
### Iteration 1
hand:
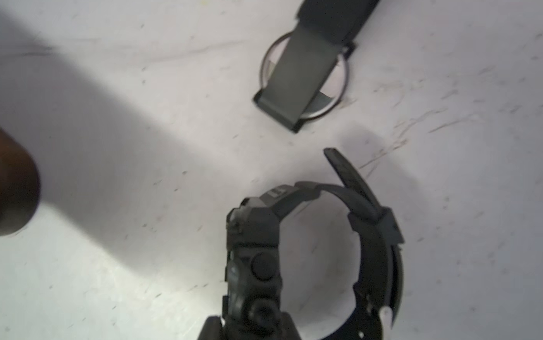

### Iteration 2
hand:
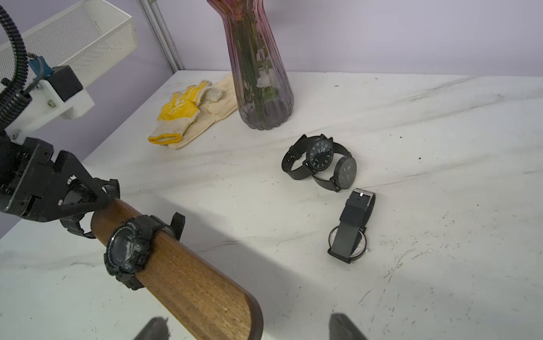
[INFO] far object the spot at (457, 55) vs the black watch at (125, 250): the spot at (457, 55)
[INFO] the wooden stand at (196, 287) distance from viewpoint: 22 centimeters
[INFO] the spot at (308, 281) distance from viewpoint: 29 centimeters
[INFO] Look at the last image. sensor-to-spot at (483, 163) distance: 35 centimeters
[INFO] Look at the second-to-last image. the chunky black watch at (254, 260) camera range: 8 centimeters
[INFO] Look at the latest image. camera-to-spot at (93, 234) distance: 30 centimeters
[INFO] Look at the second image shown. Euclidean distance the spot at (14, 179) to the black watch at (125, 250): 11 centimeters
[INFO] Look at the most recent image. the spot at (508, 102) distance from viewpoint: 40 centimeters
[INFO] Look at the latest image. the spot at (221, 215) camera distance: 37 centimeters
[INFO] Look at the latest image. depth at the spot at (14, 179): 21 centimeters
